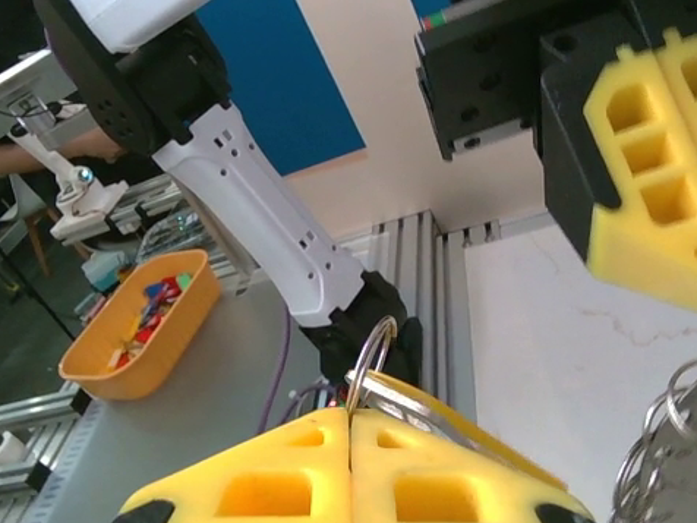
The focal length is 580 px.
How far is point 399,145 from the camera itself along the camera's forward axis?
75.4 centimetres

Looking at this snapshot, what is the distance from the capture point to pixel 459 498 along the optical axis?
0.240 feet

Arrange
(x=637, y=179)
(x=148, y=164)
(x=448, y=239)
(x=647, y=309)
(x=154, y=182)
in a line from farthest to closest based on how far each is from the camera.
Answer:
(x=148, y=164)
(x=154, y=182)
(x=448, y=239)
(x=647, y=309)
(x=637, y=179)

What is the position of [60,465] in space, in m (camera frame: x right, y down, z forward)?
(-0.368, 0.260, 0.742)

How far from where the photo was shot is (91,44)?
36.5 centimetres

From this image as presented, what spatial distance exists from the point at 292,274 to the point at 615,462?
0.291 meters

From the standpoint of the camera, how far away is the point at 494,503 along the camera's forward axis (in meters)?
0.066

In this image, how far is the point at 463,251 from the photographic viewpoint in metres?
0.727

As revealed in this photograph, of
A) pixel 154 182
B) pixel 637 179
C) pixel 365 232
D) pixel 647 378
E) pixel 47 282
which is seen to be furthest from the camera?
pixel 47 282

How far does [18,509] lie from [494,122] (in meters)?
0.779

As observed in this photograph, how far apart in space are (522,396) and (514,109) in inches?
16.20

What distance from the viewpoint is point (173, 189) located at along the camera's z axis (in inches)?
50.21

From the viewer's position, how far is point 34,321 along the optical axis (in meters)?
3.105

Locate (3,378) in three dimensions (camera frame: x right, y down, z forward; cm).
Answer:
(-165.2, 56.0, 275.7)

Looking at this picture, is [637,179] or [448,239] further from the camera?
[448,239]

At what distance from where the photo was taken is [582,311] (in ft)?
1.887

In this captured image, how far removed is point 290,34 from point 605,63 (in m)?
0.600

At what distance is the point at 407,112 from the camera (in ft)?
2.362

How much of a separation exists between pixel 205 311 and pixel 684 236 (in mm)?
775

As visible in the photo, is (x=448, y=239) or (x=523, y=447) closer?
(x=523, y=447)

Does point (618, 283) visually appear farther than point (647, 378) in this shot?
No

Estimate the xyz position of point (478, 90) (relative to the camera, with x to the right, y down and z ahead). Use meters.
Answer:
(0.037, -0.049, 0.161)

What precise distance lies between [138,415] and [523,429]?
49.0cm
